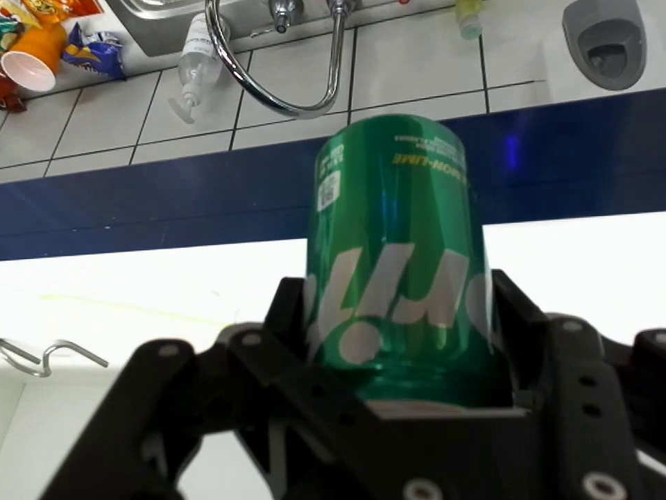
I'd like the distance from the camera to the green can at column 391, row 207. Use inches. 5.5 inches from the camera.
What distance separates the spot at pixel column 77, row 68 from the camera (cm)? About 104.7 centimeters.
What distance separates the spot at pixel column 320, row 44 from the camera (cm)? The camera is 95.2 centimeters from the spot at pixel column 320, row 44.
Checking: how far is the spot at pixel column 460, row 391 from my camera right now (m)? That's 0.120 meters.
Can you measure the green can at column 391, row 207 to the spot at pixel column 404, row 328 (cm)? They're about 3.5 centimeters apart.
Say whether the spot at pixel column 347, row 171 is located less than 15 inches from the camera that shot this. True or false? true
